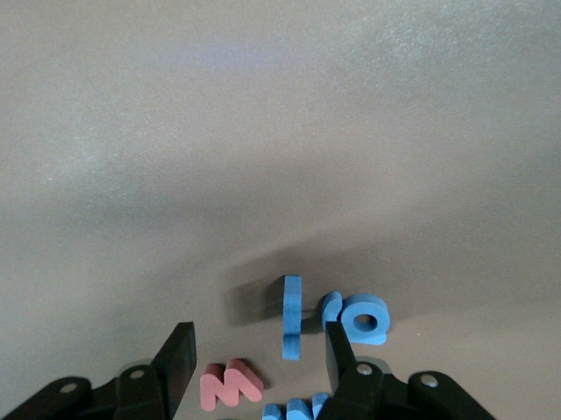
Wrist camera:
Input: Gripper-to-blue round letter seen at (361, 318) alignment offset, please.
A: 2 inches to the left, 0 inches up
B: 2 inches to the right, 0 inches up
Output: B
